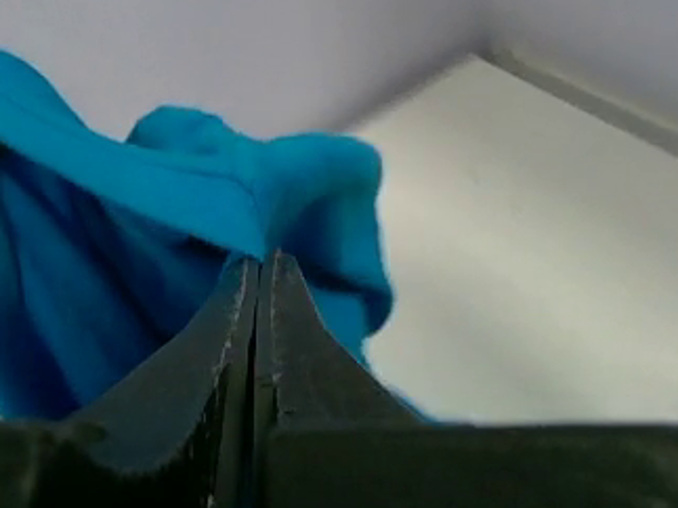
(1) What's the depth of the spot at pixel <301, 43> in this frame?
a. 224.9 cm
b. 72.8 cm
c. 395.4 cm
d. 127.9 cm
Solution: b.
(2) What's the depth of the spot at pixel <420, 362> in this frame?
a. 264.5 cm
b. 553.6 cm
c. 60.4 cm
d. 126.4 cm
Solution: c.
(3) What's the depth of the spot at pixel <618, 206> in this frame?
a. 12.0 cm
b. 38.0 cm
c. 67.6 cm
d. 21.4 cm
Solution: c.
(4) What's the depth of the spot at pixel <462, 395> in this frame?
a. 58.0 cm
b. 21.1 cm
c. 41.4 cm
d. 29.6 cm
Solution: a.
